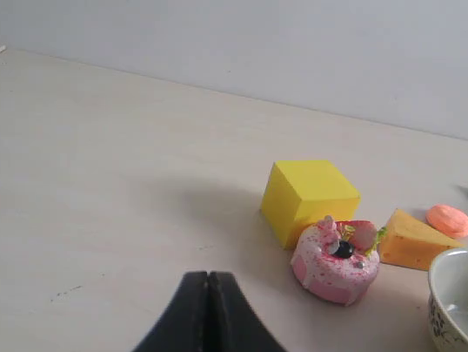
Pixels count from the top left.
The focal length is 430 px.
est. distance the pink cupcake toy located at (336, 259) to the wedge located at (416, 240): 10cm
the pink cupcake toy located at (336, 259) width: 7cm
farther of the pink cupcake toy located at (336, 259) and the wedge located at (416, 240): the wedge
